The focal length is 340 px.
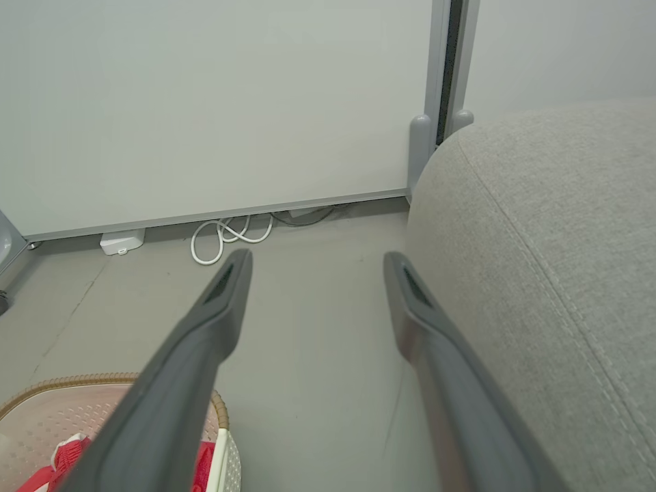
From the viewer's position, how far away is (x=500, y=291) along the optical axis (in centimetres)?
22.5

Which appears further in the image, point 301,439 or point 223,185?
point 223,185

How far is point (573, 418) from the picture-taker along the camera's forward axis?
15.8cm

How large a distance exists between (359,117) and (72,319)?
70.0 centimetres

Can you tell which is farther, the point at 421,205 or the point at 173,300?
the point at 173,300

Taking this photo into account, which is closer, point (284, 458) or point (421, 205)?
point (421, 205)

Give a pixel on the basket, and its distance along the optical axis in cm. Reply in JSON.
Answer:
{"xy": [50, 389], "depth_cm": 37.7}

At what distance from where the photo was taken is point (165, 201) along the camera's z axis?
0.72 meters

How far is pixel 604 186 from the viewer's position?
0.23 metres

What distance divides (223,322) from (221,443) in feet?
0.97

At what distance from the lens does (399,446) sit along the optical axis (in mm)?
437

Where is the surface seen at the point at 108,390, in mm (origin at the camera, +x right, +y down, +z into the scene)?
(-264, 174, 386)

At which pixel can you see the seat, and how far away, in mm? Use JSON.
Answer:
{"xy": [625, 259], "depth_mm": 183}

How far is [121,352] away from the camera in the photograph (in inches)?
23.04

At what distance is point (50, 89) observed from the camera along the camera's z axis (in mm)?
550

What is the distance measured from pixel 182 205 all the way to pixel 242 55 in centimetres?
34.5

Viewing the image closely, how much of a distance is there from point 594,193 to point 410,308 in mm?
224

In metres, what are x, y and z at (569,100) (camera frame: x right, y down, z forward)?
(0.454, -0.273, 0.615)

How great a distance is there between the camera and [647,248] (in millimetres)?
183
